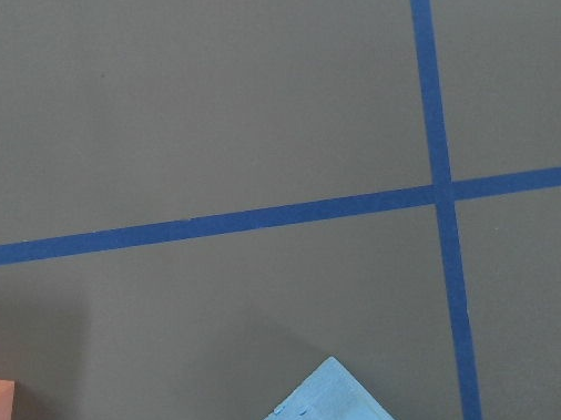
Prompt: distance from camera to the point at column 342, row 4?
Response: 10.3 inches.

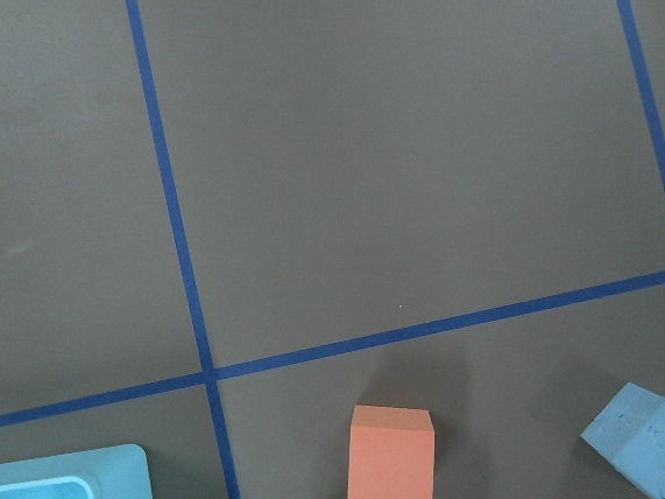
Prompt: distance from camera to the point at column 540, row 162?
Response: 17.3 inches.

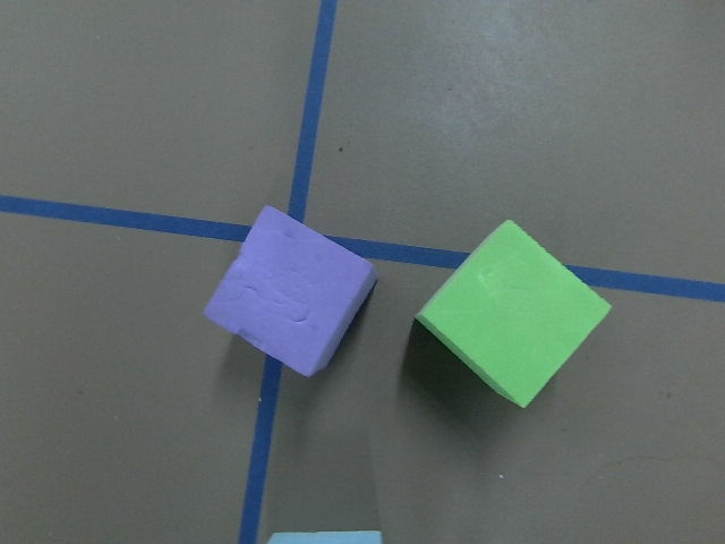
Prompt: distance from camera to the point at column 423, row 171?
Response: 12.0 inches.

